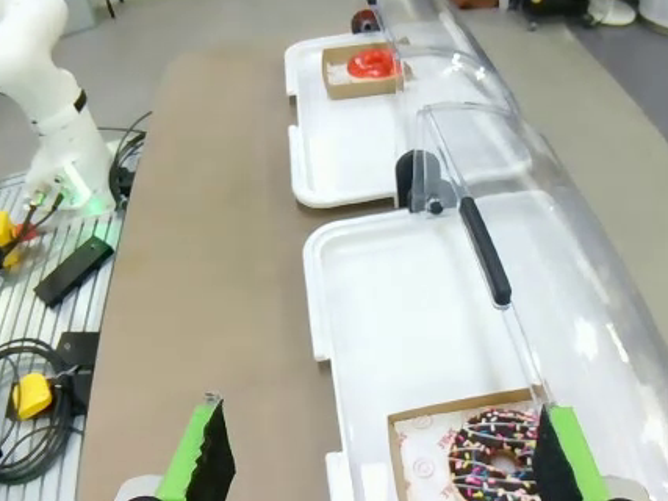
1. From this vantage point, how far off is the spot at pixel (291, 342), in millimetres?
582
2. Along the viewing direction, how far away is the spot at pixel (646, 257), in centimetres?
171.0
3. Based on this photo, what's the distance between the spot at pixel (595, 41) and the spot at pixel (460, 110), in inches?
107.3
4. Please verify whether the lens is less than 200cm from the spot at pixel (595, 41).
no
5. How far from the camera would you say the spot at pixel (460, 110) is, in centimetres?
52.1
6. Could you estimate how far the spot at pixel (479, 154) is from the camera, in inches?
18.3
